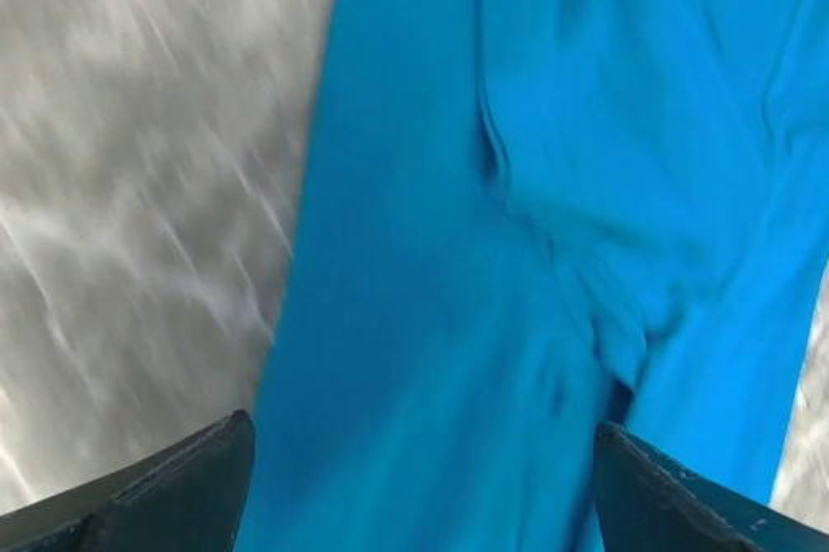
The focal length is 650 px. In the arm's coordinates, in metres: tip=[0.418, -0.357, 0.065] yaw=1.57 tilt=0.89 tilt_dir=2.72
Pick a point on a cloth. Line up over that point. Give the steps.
Cloth: at (580, 205)
Where the gripper would land: (361, 407)
Error right in the picture ≈ 0.064 m
Error up in the picture ≈ 0.060 m
Picture right, in the arm's axes = (cos(yaw), sin(yaw)) = (cos(1.57), sin(1.57)) = (0.001, 1.000)
Picture up, in the arm's axes = (-sin(yaw), cos(yaw)) = (-1.000, 0.001)
Move = error right × picture right + error up × picture up = 0.064 × (0.001, 1.000) + 0.060 × (-1.000, 0.001) = (-0.060, 0.064) m
Goal = tip + move = (0.418, -0.357) + (-0.060, 0.064) = (0.358, -0.293) m
Distance to move = √((-0.060)² + 0.064²) = 0.088 m
Already lined up (within 0.02 m)? 0.088 ≥ 0.02, so no
